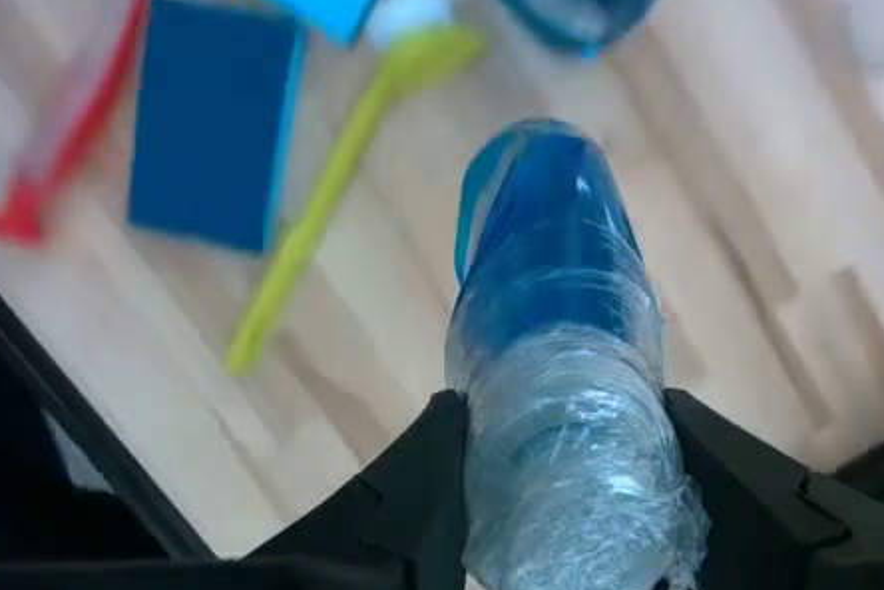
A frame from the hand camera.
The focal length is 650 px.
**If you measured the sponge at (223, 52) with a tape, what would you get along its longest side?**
10.2 cm.

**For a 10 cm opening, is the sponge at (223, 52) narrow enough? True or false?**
True.

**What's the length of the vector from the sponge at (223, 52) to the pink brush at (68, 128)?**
7.4 cm.

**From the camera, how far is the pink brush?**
27.8 cm.

